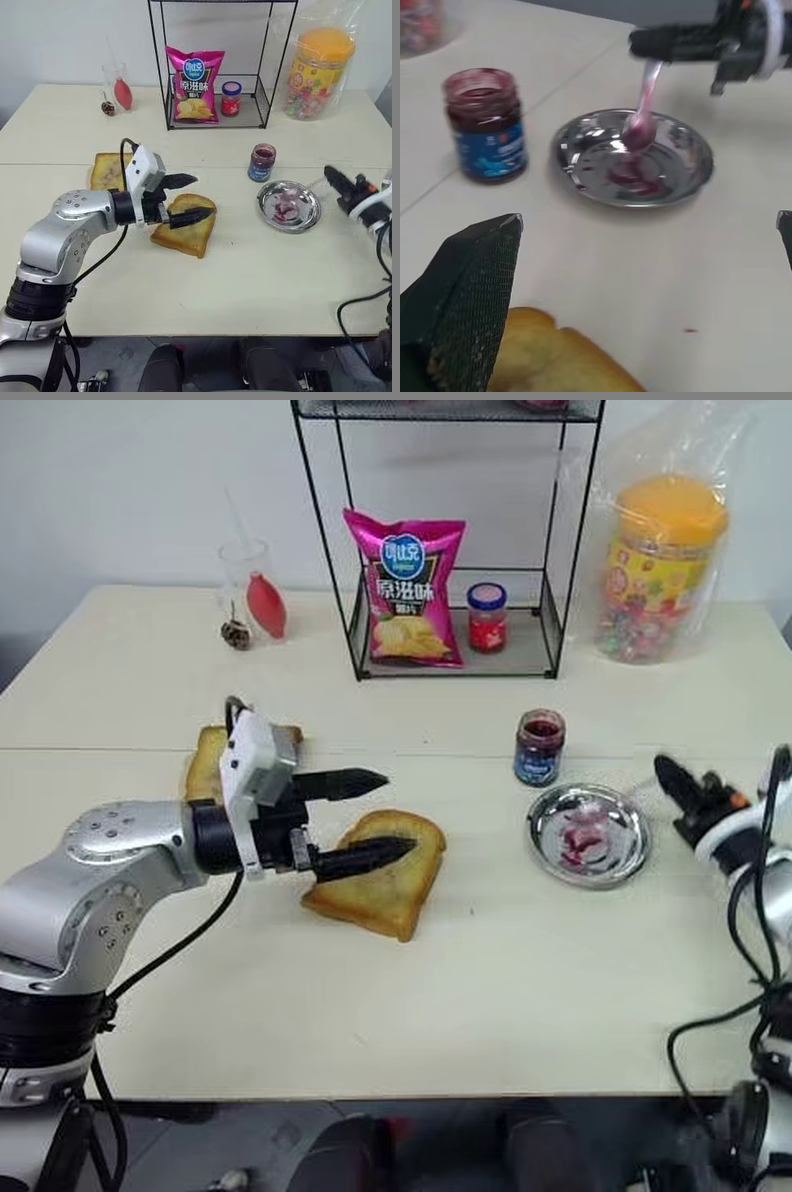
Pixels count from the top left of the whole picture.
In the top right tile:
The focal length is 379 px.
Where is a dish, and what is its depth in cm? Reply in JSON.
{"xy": [692, 165], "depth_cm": 33.7}
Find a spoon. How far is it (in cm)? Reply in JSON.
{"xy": [643, 113], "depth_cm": 35.3}
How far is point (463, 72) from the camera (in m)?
0.296
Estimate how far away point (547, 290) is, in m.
0.246
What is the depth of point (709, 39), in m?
0.313
